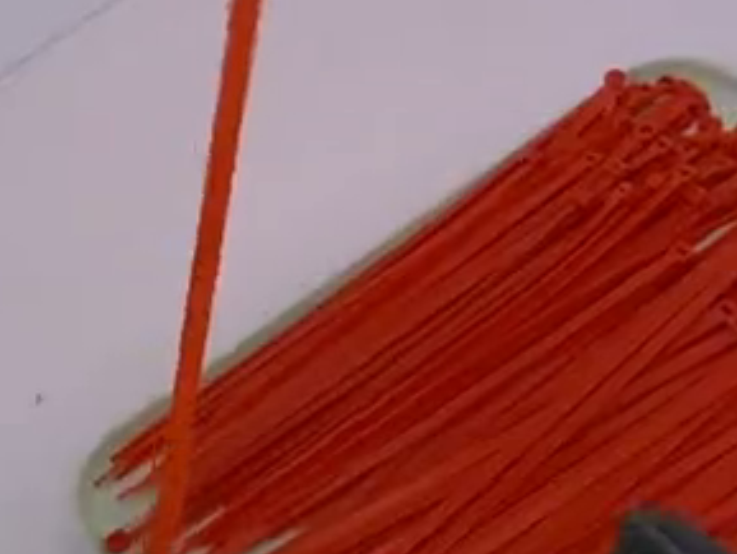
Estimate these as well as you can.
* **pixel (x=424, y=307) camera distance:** 47.0 centimetres
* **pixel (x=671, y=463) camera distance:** 39.0 centimetres
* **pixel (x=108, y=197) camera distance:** 61.1 centimetres
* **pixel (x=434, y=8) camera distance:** 63.9 centimetres
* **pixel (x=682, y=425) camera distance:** 39.6 centimetres
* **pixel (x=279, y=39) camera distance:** 67.2 centimetres
